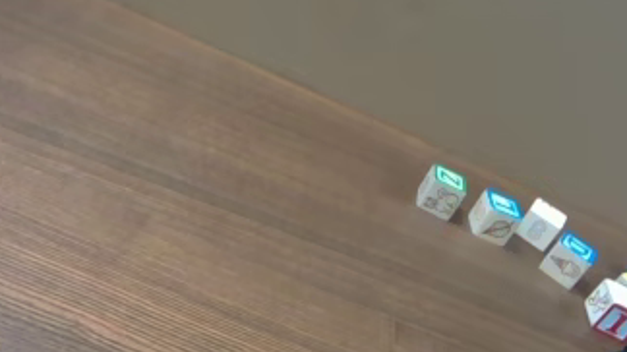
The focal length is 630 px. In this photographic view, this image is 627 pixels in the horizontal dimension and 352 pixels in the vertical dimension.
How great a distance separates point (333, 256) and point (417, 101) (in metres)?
0.258

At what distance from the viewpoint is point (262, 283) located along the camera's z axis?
0.370 m

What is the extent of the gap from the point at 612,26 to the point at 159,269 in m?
0.463

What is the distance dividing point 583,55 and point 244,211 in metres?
0.368

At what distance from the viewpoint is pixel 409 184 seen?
550 millimetres

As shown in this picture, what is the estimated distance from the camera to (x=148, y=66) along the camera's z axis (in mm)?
531

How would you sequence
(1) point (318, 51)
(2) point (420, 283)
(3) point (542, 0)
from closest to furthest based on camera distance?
(2) point (420, 283) → (3) point (542, 0) → (1) point (318, 51)

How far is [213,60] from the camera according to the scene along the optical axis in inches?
23.28

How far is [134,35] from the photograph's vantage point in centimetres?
57.0

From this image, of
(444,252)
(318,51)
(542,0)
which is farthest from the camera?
(318,51)

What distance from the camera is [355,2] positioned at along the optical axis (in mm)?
587

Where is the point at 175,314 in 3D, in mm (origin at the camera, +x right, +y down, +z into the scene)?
(-71, 71, 324)

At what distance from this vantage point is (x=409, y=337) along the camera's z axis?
38.6cm

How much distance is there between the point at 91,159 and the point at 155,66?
0.530 feet

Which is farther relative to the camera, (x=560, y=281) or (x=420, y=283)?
(x=560, y=281)

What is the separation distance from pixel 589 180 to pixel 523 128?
0.092m

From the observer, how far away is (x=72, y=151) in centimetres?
39.7

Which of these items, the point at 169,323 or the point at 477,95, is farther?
the point at 477,95

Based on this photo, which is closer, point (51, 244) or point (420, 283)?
point (51, 244)

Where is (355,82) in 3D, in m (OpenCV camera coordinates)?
(0.041, -0.094, 0.624)

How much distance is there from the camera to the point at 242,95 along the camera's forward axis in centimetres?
55.9

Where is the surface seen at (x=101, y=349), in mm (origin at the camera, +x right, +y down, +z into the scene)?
(-97, 79, 290)

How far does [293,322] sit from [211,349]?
5.6 cm
